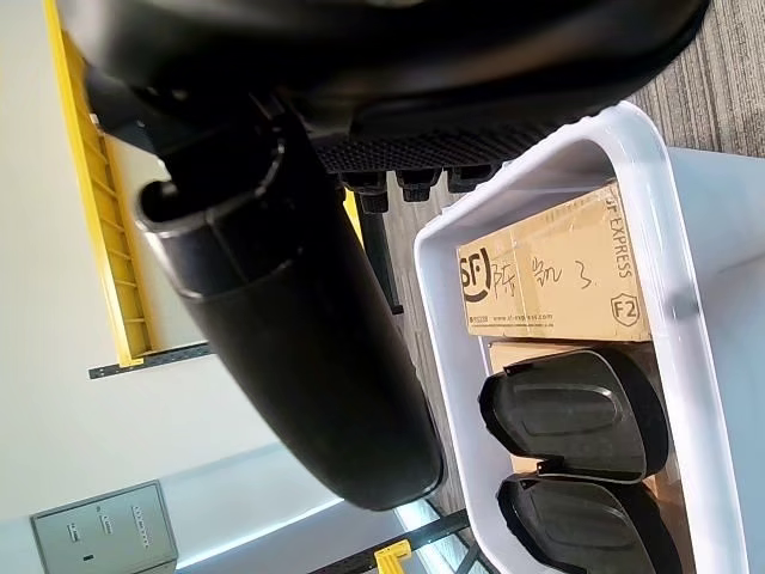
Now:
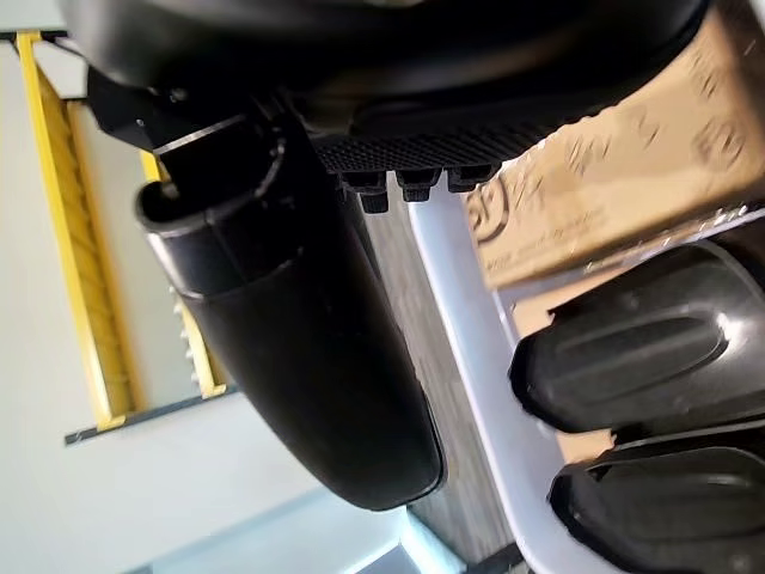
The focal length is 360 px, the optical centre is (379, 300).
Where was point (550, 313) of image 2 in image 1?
[513, 362]
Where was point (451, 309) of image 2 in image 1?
[439, 334]
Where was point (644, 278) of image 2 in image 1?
[577, 365]
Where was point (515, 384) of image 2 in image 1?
[483, 407]
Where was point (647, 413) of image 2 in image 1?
[565, 454]
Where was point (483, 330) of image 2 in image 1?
[463, 355]
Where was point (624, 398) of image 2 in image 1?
[553, 439]
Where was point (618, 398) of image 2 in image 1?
[549, 438]
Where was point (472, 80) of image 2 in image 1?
on the gripper
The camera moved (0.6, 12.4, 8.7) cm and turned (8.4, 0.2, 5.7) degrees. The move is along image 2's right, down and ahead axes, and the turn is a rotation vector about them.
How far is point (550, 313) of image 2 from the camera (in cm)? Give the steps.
Match in image 1: (513, 362)
Lens distortion: small
Without the rotation = (513, 362) rotated by (-8.4, -0.2, -5.7) degrees = (524, 404)
Disparity in y = 404 − 313 = 91 px
Pixels from centre = 404 − 300 = 104 px
Depth = (focal length × move down − pixels from centre × move ahead) / disparity = (360 × 12.4 − 104 × 8.7) / 91 = (4464 − 904.8) / 91 = 3559.2 / 91 = 39.1 cm
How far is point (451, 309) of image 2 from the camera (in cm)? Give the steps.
Match in image 1: (439, 334)
Lens distortion: small
Without the rotation = (439, 334) rotated by (-8.4, -0.2, -5.7) degrees = (445, 382)
Disparity in y = 382 − 309 = 73 px
Pixels from centre = 382 − 300 = 82 px
Depth = (focal length × move down − pixels from centre × move ahead) / disparity = (360 × 12.4 − 82 × 8.7) / 73 = (4464 − 713.4) / 73 = 3750.6 / 73 = 51.4 cm
